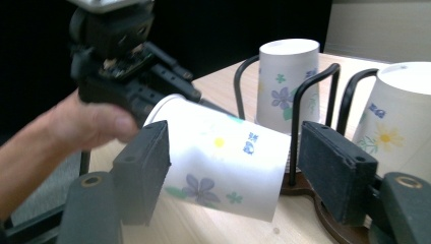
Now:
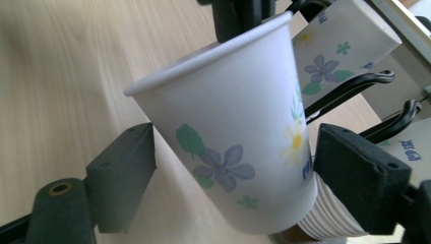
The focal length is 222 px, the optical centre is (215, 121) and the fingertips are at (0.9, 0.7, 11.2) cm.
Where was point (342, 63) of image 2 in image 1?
[289, 86]
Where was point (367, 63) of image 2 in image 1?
[306, 73]
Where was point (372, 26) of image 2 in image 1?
[281, 56]
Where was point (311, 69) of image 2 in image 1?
[276, 102]
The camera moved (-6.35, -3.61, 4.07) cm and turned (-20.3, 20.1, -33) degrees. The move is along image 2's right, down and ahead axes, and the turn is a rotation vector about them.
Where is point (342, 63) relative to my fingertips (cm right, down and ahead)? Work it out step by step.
Match in image 1: (289, 86)
Lens distortion: small
With the camera's turn undone = (289, 86) rotated by (20.3, -20.1, 33) degrees = (245, 34)
Parallax in x = 245 - 342 = -97 px
Pixels from centre = 245 - 215 = 30 px
Depth = (focal length · move right - pixels from centre · move ahead) / parallax = (222 · (-6.35) - 30 · 4.07) / (-97) = (-1409.7 - 122.1) / (-97) = -1531.8 / (-97) = 15.8 cm
Right of the camera = (x - centre x) · depth / focal length = (342 - 215) · 15.8 / 222 = 9.0 cm
Down from the camera = (y - centre y) · depth / focal length = (63 - 121) · 15.8 / 222 = -4.1 cm
From the fingertips = (right, down, depth) - fingertips = (9.0, -4.1, 15.8) - (0.9, 0.7, 11.2) = (8.1, -4.8, 4.6) cm
Would the fingertips close on that exact spot? no
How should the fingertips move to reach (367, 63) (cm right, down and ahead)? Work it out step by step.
Match in image 1: (306, 73)
Lens distortion: small
With the camera's turn undone = (306, 73) rotated by (20.3, -20.1, 33) degrees = (265, 33)
Parallax in x = 265 - 367 = -102 px
Pixels from centre = 265 - 215 = 50 px
Depth = (focal length · move right - pixels from centre · move ahead) / parallax = (222 · (-6.35) - 50 · 4.07) / (-102) = (-1409.7 - 203.5) / (-102) = -1613.2 / (-102) = 15.8 cm
Right of the camera ≈ 11.0 cm
Down from the camera ≈ -4.2 cm
From the fingertips = (right, down, depth) - fingertips = (11.0, -4.2, 15.8) - (0.9, 0.7, 11.2) = (10.1, -4.9, 4.6) cm
Would the fingertips close on that exact spot? no
